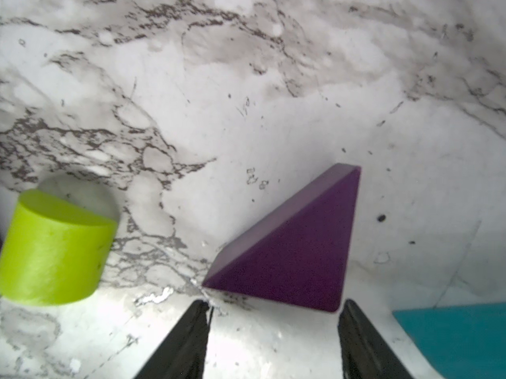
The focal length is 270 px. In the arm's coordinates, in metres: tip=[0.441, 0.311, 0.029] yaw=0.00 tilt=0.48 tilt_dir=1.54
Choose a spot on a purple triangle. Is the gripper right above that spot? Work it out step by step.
Purple triangle: at (283, 262)
Spot straight below the gripper: (278, 305)
Error right in the image ≈ 0.001 m
Error up in the image ≈ 0.022 m
Image right, in the arm's axes = (cos(yaw), sin(yaw)) = (cos(0.00), sin(0.00)) = (1.000, 0.000)
Image up, in the arm's axes = (-sin(yaw), cos(yaw)) = (0.000, 1.000)
Move = error right · image right + error up · image up = 0.001 · (1.000, 0.000) + 0.022 · (0.000, 1.000) = (0.001, 0.022) m
Goal = tip + move = (0.441, 0.311) + (0.001, 0.022) = (0.442, 0.333) m
Length of the move = √(0.001² + 0.022²) = 0.022 m
Lined up (within 0.02 m)? 0.022 ≥ 0.02, so no
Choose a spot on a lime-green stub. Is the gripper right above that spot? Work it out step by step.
Lime-green stub: at (57, 244)
Spot straight below the gripper: (278, 305)
Error right in the image ≈ -0.076 m
Error up in the image ≈ 0.026 m
Image right, in the arm's axes = (cos(yaw), sin(yaw)) = (cos(0.00), sin(0.00)) = (1.000, 0.000)
Image up, in the arm's axes = (-sin(yaw), cos(yaw)) = (0.000, 1.000)
Move = error right · image right + error up · image up = -0.076 · (1.000, 0.000) + 0.026 · (0.000, 1.000) = (-0.076, 0.026) m
Goal = tip + move = (0.441, 0.311) + (-0.076, 0.026) = (0.365, 0.337) m
Length of the move = √((-0.076)² + 0.026²) = 0.080 m
Lined up (within 0.02 m)? 0.080 ≥ 0.02, so no
